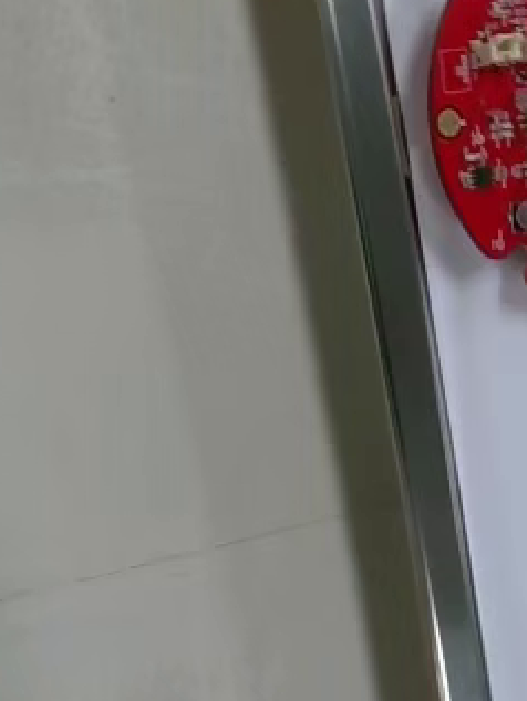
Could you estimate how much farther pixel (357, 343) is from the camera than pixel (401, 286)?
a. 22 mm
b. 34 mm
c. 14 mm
b
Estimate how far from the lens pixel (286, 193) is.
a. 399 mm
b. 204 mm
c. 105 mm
b
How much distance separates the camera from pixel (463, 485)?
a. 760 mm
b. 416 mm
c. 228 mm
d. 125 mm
c
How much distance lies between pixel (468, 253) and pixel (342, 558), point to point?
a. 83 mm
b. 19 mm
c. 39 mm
a
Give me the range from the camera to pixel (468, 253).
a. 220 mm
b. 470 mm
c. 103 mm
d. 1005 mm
a
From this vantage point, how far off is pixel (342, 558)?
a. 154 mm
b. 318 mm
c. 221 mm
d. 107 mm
c
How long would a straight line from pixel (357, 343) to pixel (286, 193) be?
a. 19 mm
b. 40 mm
b
